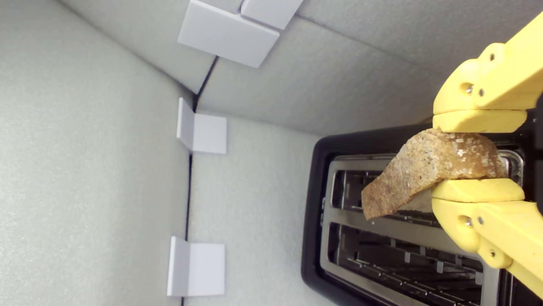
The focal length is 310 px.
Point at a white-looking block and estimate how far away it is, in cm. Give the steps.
Pixel: (217, 32)
Endpoints: (184, 20), (269, 50)
Apparent size = √((269 − 184)² + (50 − 20)²) = 90 px
Actual size ≈ 12.0 cm
Depth = focal length × actual size / apparent size = 310 × 12.0 / 90 = 41.3 cm
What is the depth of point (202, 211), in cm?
50.6
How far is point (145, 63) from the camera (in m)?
0.45
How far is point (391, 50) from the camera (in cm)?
46.5
